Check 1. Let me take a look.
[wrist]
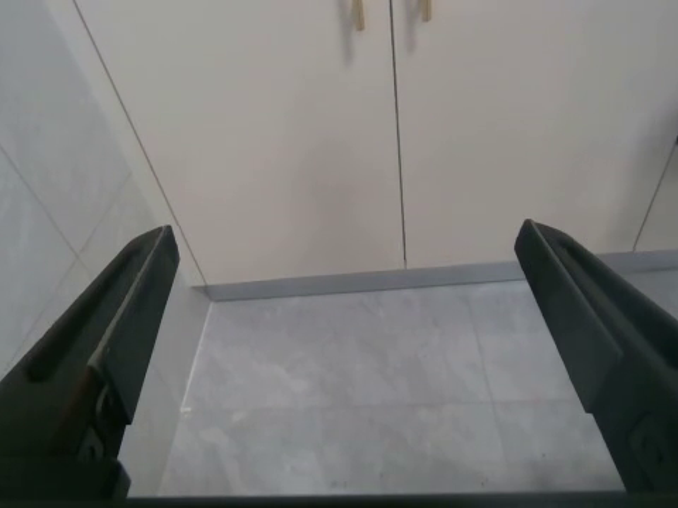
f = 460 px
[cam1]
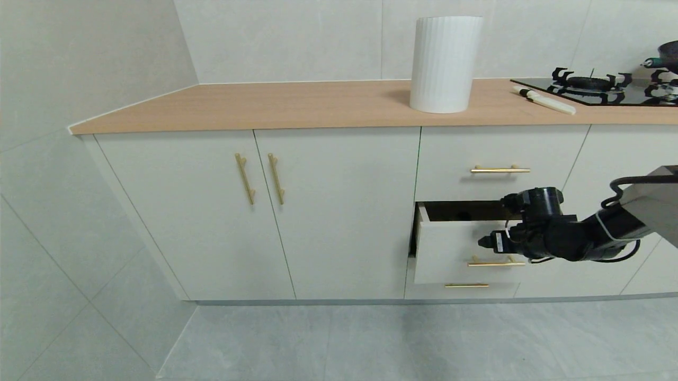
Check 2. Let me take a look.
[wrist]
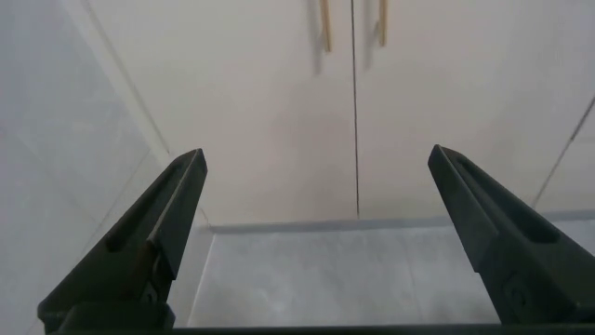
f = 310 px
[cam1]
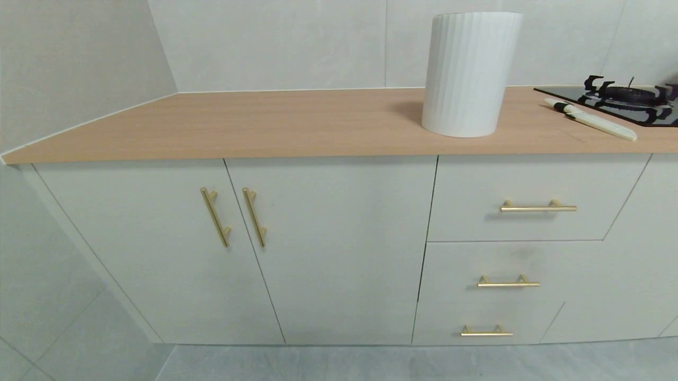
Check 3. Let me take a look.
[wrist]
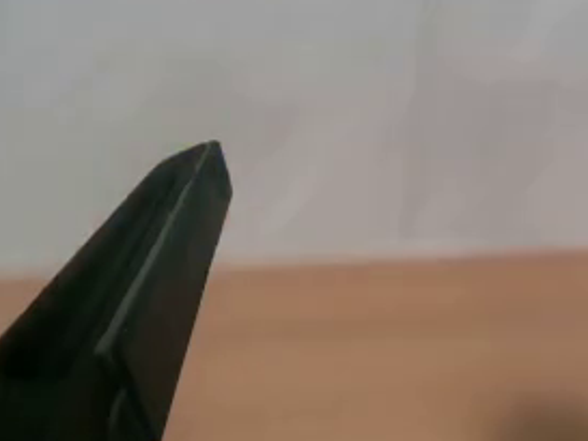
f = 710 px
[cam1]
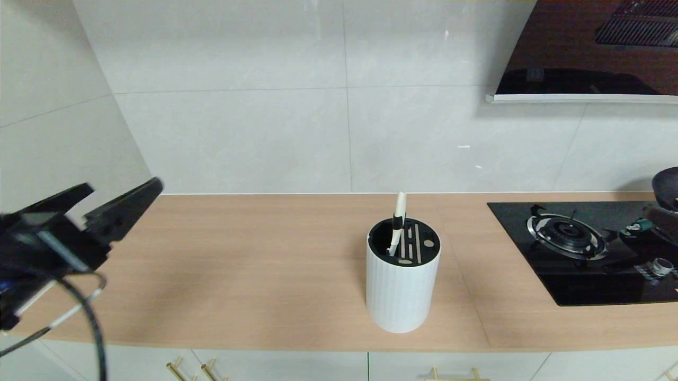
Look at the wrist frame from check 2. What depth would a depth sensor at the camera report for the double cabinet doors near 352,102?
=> 0.562 m.
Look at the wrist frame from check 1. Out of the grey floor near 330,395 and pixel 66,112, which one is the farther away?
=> The grey floor near 330,395.
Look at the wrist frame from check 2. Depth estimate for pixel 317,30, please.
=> 0.473 m.
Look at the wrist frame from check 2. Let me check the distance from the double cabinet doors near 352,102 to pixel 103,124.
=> 0.447 m.
